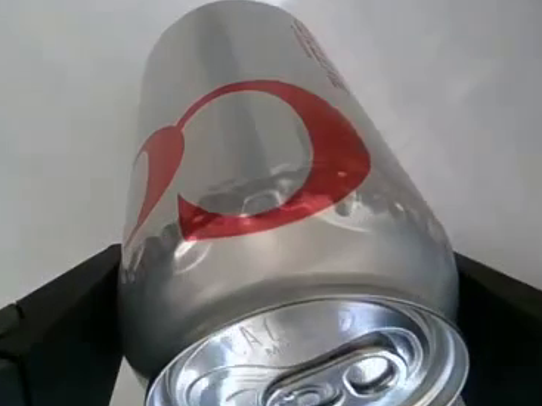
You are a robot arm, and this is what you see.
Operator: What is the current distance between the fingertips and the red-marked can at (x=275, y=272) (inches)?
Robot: The fingertips are 1.6 in from the red-marked can at (x=275, y=272).
